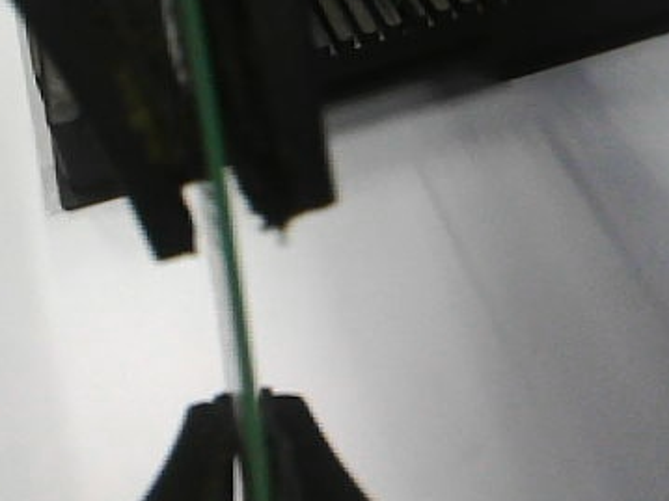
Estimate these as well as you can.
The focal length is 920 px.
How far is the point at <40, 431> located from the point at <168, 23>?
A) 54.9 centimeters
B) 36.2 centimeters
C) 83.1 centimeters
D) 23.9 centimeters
D
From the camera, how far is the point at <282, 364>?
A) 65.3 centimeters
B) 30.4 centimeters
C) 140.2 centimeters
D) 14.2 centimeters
B
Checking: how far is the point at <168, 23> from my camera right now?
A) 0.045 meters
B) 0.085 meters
B
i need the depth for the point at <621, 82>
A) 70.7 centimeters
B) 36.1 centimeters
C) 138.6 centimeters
B
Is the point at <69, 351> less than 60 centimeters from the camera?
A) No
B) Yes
B
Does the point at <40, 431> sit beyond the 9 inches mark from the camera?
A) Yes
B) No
A
